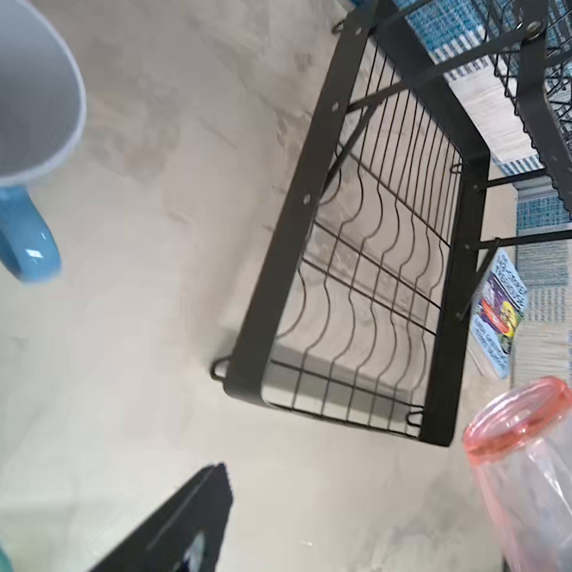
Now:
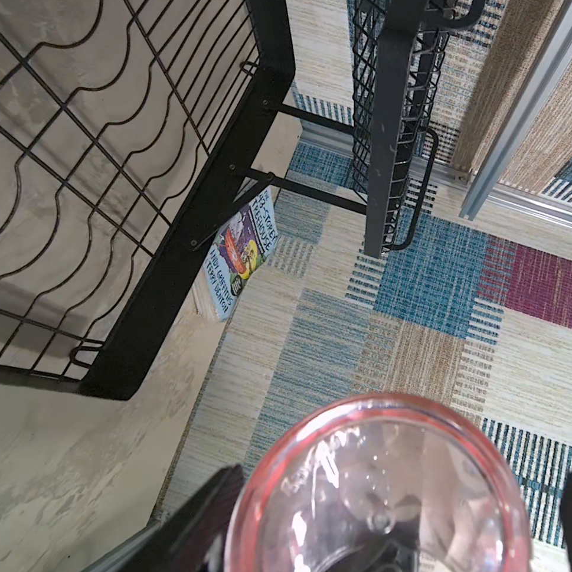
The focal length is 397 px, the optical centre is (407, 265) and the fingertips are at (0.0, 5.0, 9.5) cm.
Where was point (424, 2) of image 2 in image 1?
[543, 52]
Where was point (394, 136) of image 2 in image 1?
[568, 160]
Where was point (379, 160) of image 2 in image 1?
[566, 184]
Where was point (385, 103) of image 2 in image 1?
[547, 140]
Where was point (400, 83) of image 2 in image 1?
[547, 123]
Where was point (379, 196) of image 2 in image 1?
out of view
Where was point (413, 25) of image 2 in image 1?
[541, 75]
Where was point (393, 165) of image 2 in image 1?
out of view
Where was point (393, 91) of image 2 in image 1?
[545, 131]
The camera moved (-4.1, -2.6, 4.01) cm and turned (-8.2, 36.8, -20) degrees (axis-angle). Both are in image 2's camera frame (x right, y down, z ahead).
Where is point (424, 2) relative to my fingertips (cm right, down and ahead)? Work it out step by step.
Same point in image 1: (543, 52)
Lens distortion: small, but non-square pixels can throw off triangulation
Depth by eye: about 20.8 cm
Right of the camera: about 0.9 cm
Down from the camera: about -12.9 cm
From the fingertips = (right, down, depth) - fingertips = (0.9, -12.9, 20.8) - (0.0, 5.0, 9.5) = (0.9, -17.9, 11.3) cm
Would the fingertips close on that exact spot? no
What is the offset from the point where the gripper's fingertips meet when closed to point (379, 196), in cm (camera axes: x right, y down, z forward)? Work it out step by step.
Same point in image 1: out of view, so can't triangulate
Depth by eye: about 32.2 cm
Right of the camera: about -2.2 cm
Down from the camera: about -5.2 cm
From the fingertips = (right, down, depth) - fingertips = (-2.2, -5.2, 32.2) - (0.0, 5.0, 9.5) = (-2.2, -10.2, 22.7) cm
Would the fingertips close on that exact spot? no
